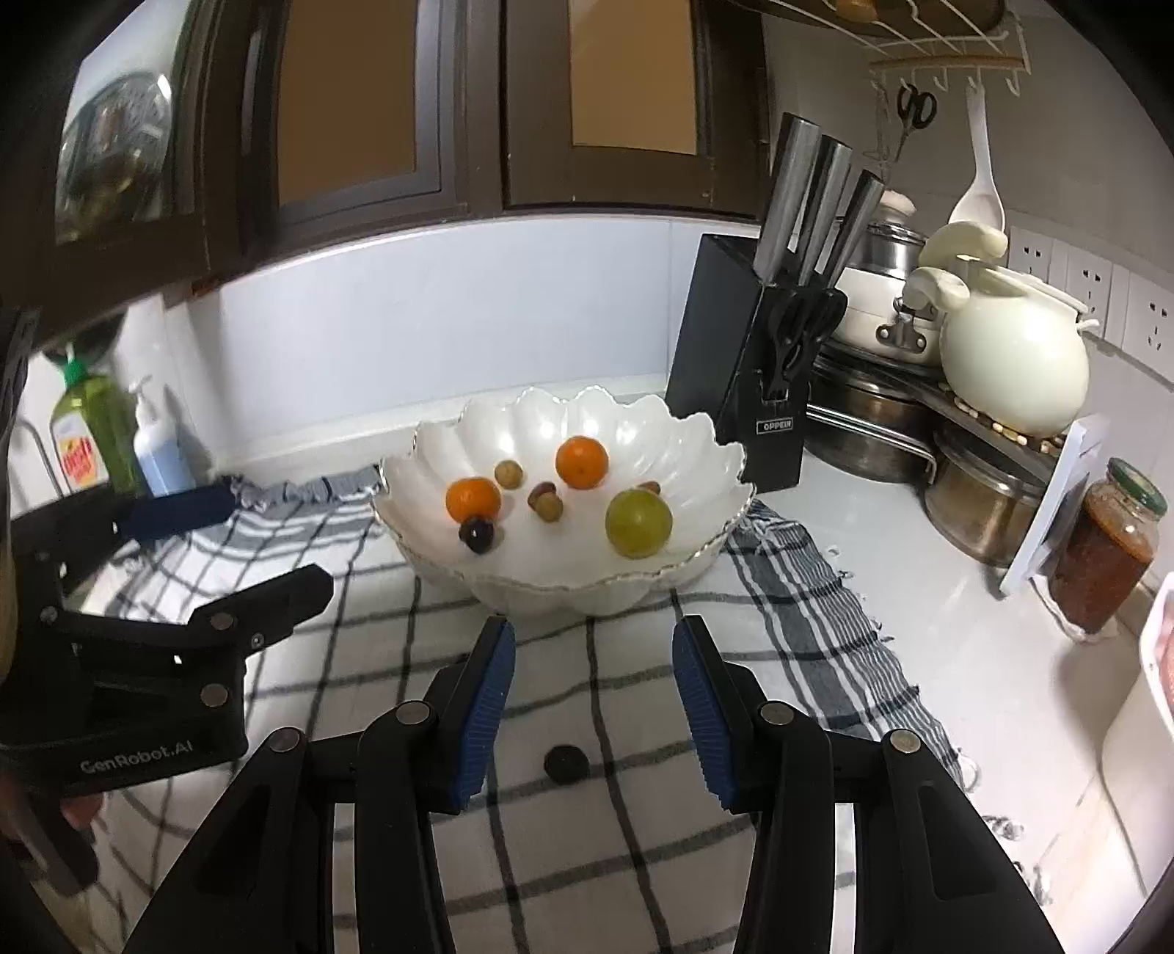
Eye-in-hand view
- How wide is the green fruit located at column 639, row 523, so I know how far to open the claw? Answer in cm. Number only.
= 4.8
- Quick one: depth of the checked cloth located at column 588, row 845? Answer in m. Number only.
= 0.169
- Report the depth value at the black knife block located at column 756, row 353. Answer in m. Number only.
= 0.342
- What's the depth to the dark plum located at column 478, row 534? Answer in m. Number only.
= 0.329
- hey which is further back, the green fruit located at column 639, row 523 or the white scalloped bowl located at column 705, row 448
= white scalloped bowl
